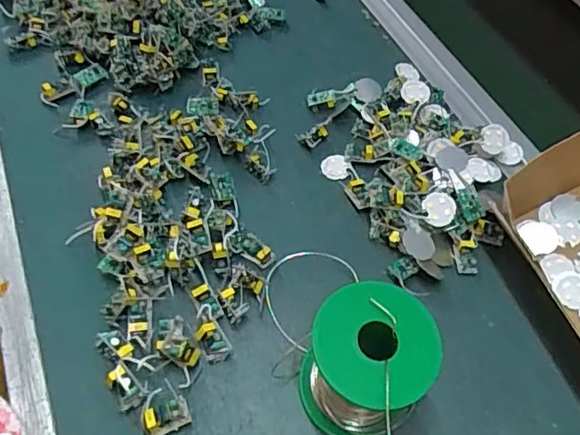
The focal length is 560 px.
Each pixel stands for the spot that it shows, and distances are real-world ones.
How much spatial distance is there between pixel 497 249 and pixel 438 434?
14.8 cm

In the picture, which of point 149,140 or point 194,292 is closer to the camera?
point 194,292

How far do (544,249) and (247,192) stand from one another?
23.1 cm

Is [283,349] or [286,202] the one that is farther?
[286,202]

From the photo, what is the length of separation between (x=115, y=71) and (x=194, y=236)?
182 mm

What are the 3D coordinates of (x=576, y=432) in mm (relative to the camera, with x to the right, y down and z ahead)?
(180, 135, 350)

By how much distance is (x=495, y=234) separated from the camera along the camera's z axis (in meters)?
0.420

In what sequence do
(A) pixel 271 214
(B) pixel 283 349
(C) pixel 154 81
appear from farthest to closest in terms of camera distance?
(C) pixel 154 81 > (A) pixel 271 214 > (B) pixel 283 349

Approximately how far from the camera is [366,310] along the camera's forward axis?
12.19 inches

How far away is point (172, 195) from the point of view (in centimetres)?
42.8

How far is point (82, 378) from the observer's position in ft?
1.169

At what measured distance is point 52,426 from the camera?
13.32 inches

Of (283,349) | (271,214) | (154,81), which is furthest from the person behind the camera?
(154,81)

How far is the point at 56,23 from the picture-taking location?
0.508 m

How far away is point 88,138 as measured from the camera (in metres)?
0.453

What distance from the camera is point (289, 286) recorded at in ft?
1.329

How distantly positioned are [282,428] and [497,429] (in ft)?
0.432

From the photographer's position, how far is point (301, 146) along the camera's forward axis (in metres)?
0.464

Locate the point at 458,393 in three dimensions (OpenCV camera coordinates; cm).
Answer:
(10.7, 11.0, 35.5)

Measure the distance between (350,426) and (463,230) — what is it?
0.164 metres

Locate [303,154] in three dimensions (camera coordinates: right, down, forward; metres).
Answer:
(0.012, -0.053, 0.462)

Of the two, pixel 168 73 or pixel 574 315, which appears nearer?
pixel 574 315

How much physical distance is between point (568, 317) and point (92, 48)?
0.438 metres
